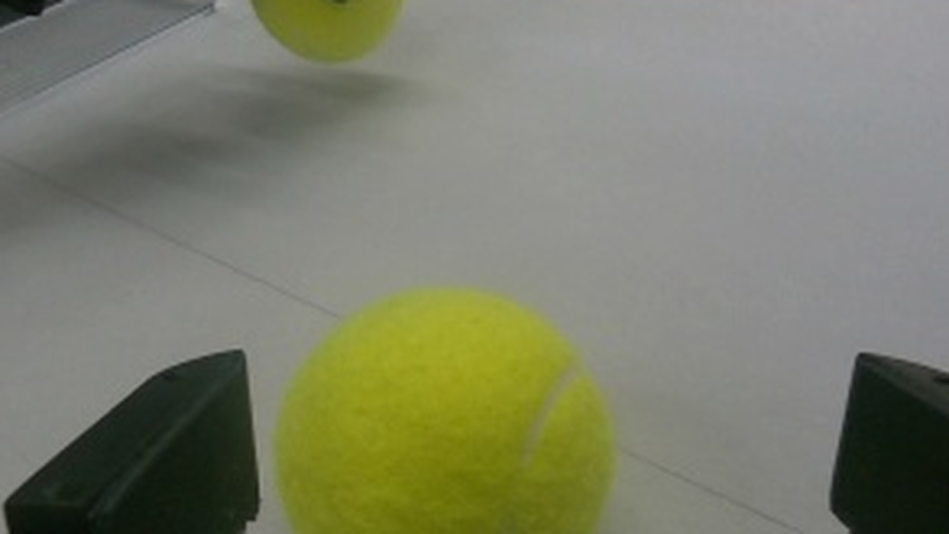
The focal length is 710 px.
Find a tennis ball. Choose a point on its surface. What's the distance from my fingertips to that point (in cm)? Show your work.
Where the fingertips would meet: at (533, 393), depth ≈ 11.2 cm
Tennis ball: at (442, 438), depth ≈ 12.0 cm
Ahead = object depth − fingertip depth = 12.0 − 11.2 = 0.8 cm
Right of the fingertips ≈ -1.5 cm
Down from the fingertips ≈ 0.8 cm
Straight-line distance = √(ahead² + right² + down²) = √(0.8² + (-1.5)² + 0.8²) = 1.9 cm
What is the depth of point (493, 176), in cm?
27.6
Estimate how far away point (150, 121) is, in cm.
36.3
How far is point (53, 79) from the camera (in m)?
0.412
